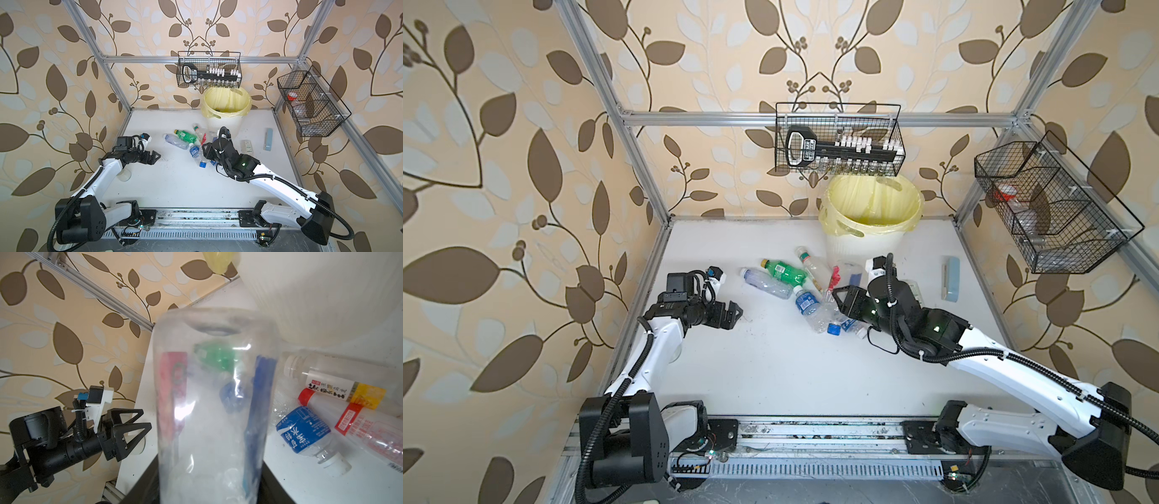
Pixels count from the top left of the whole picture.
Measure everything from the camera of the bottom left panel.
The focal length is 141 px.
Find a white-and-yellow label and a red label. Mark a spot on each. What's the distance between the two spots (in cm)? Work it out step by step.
White-and-yellow label: pixel (340, 388), depth: about 20.8 cm
Red label: pixel (349, 423), depth: about 19.5 cm
Offset across the image: about 4.4 cm
Depth offset = 20.8 - 19.5 = 1.3 cm
Distance = sqrt(offset across the image^2 + depth offset^2) = sqrt(4.4^2 + 1.3^2) = 4.6 cm
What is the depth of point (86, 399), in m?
0.295
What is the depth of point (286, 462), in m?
0.258
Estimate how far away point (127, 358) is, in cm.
71.6
